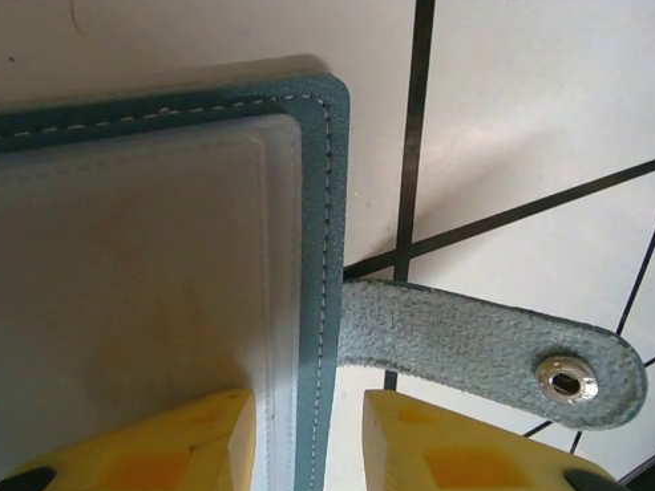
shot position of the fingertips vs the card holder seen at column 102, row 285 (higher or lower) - Lower.
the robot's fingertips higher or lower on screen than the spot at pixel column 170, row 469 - Higher.
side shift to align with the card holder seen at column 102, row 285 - Left by 2.8 cm.
